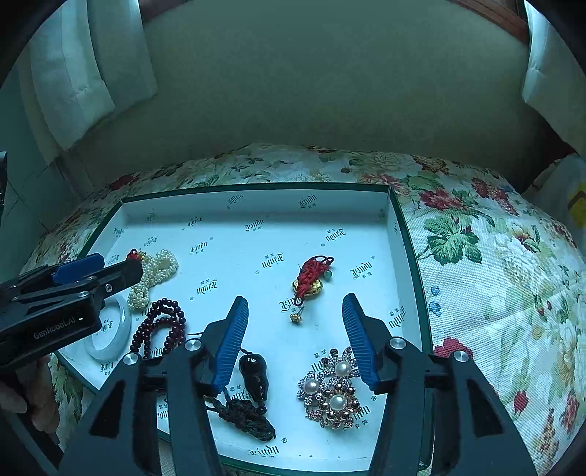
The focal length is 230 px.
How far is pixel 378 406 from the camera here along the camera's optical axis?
4.03 inches

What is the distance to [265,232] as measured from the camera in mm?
208

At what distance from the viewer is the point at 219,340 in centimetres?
8.0

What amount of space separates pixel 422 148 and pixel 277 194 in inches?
13.87

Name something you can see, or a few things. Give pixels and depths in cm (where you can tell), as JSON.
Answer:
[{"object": "small gold stud", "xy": [297, 317], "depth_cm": 14.7}, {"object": "pearl brooch", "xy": [333, 392], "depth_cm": 10.0}, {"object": "floral cloth", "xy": [494, 264]}]

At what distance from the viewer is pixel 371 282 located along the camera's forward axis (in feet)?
0.532

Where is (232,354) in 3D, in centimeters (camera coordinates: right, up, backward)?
(-2.7, -4.6, -8.4)

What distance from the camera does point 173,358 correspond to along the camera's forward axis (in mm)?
65

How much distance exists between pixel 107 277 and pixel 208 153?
1.224ft

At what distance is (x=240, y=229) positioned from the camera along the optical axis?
21.4 cm

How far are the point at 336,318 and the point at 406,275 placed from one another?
5.7cm

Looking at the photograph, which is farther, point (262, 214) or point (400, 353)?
point (262, 214)

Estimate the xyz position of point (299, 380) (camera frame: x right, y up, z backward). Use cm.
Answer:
(0.2, -8.3, -12.0)

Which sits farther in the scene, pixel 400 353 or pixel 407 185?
pixel 407 185

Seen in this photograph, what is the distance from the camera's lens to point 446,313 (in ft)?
0.451

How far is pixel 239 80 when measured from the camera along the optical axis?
0.319m

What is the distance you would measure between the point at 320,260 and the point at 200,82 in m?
0.403

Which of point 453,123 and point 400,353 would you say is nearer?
point 400,353
